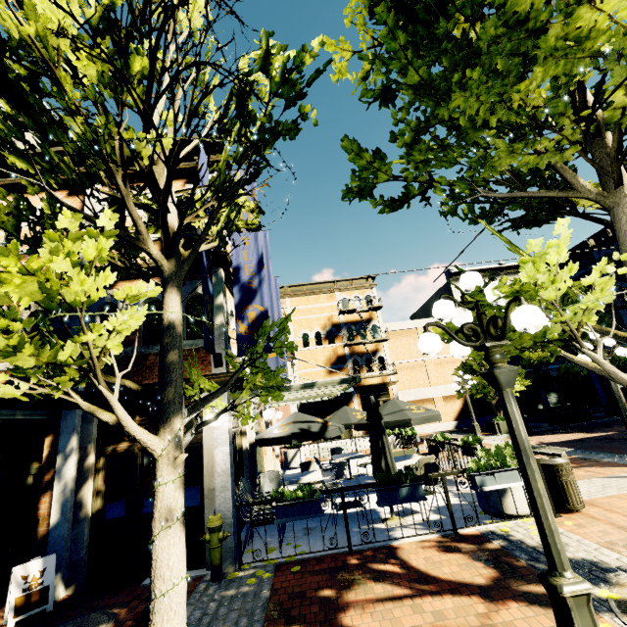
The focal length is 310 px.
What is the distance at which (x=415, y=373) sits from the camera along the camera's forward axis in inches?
1020

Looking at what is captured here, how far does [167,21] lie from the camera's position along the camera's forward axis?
2.96 meters

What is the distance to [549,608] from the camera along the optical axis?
11.8 ft

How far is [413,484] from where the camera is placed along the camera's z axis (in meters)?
5.79

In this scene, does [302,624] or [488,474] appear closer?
[302,624]

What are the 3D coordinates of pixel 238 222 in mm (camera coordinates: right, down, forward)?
(-1471, -1778, 6152)

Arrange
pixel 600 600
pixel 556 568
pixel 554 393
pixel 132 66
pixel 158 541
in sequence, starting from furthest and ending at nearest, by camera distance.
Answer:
pixel 554 393 → pixel 600 600 → pixel 132 66 → pixel 158 541 → pixel 556 568

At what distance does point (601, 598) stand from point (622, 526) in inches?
101

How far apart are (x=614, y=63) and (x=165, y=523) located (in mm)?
6217

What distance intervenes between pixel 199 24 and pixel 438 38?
3757mm

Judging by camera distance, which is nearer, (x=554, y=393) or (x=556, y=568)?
(x=556, y=568)

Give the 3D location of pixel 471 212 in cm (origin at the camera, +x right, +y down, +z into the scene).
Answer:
(317, -203, 629)

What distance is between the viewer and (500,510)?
6109mm

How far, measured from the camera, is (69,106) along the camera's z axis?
311 centimetres

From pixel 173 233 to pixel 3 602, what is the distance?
24.4 ft

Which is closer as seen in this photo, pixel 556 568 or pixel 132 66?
pixel 556 568

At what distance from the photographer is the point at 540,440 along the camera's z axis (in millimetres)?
15008

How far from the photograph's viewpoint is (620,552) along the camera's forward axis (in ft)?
15.0

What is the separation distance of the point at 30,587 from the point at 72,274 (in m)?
6.09

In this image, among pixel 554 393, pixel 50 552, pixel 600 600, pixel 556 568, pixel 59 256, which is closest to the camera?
pixel 59 256

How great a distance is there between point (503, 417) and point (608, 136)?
17.9 meters

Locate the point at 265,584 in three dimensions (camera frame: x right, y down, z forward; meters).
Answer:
(-0.77, 4.28, 4.95)

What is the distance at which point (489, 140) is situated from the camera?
3701mm
